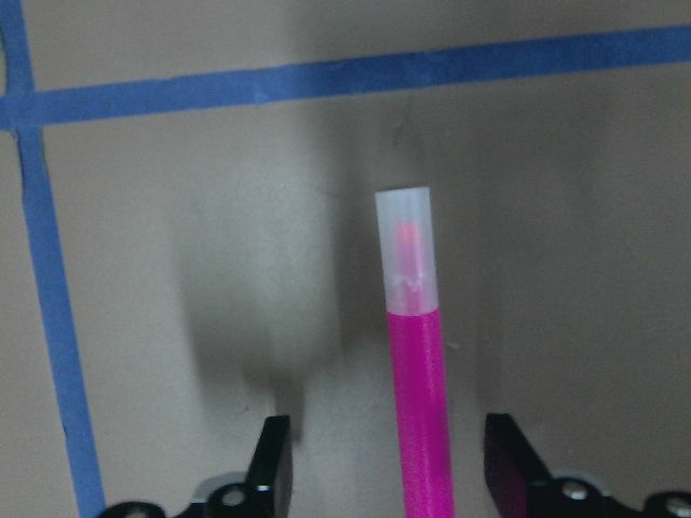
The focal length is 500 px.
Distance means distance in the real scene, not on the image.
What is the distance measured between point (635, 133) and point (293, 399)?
0.128 m

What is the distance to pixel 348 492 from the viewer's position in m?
0.163

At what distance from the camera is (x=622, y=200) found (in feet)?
0.470

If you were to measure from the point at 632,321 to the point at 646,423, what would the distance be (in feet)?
0.110

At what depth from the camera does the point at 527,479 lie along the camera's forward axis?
11.7cm

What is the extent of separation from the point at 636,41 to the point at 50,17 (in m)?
0.167

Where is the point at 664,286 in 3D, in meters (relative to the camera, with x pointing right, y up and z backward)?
(0.093, -0.008, -0.147)

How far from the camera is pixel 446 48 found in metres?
0.141

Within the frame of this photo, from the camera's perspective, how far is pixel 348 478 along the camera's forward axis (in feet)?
0.532

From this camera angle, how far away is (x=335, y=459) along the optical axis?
0.161 metres

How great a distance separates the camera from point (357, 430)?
16.0cm

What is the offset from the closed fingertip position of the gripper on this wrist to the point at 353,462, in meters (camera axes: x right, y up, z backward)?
(-0.011, -0.008, -0.001)

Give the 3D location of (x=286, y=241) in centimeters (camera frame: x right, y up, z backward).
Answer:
(-1.9, 0.5, -15.1)

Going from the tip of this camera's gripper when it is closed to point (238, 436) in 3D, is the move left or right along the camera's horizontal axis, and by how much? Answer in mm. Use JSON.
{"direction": "left", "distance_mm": 48}

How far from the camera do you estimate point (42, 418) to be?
0.164 m

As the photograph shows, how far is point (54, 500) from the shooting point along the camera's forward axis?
0.168m

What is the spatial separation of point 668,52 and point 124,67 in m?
0.154

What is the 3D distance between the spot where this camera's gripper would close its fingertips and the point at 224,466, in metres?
0.054

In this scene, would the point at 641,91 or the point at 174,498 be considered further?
the point at 174,498

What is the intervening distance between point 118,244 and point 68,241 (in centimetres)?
1.6

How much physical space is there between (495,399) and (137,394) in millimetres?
113

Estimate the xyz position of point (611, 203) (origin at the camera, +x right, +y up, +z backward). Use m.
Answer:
(0.075, 0.016, -0.143)

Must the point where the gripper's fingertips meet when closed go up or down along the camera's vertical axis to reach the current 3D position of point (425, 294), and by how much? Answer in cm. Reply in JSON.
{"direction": "up", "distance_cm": 4.8}
